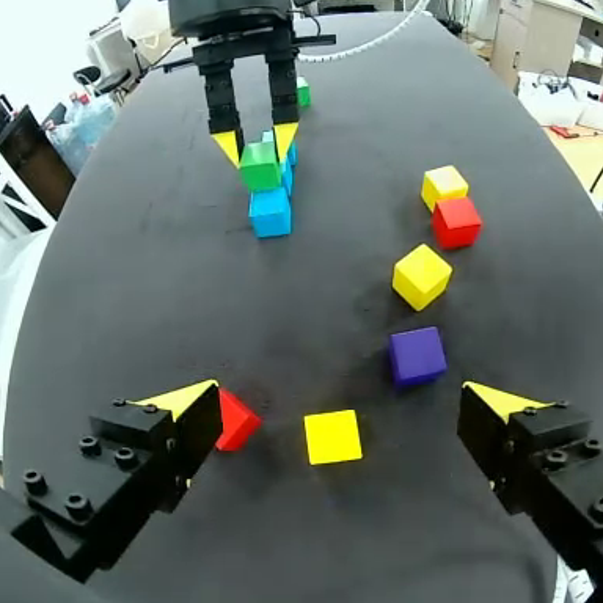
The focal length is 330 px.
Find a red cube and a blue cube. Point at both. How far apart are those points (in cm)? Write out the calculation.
Red cube: pixel (457, 220), depth ≈ 24.7 cm
Blue cube: pixel (269, 204), depth ≈ 26.7 cm
Offset in the image plane ≈ 15.2 cm
Depth offset = 26.7 − 24.7 = 2.0 cm
Total distance = √(offset in the image plane² + depth offset²) = √(15.2² + 2.0²) = 15.3 cm
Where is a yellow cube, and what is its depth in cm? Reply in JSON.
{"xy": [332, 432], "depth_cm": 17.4}
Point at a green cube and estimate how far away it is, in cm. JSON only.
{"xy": [258, 164], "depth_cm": 24.8}
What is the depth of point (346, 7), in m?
2.194
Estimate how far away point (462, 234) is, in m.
0.254
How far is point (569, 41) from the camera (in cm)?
128.4
